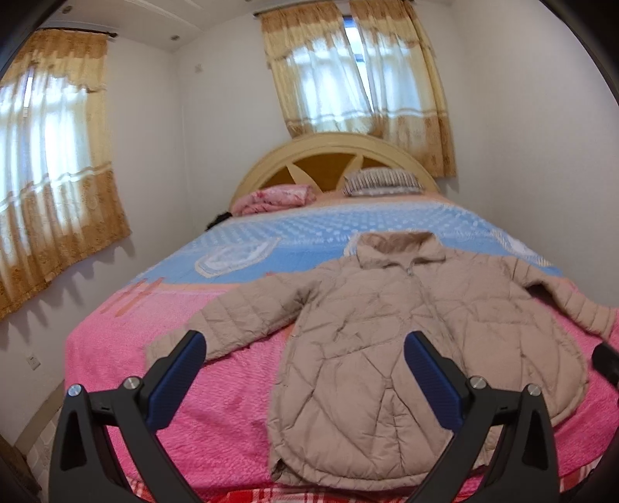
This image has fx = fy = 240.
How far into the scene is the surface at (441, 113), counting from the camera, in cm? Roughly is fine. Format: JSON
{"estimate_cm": 147}

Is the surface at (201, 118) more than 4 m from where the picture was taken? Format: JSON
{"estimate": false}

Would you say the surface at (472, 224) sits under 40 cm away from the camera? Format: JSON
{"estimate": false}

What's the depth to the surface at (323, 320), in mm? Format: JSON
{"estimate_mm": 387}

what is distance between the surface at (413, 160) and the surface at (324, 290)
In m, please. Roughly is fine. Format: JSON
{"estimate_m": 1.78}

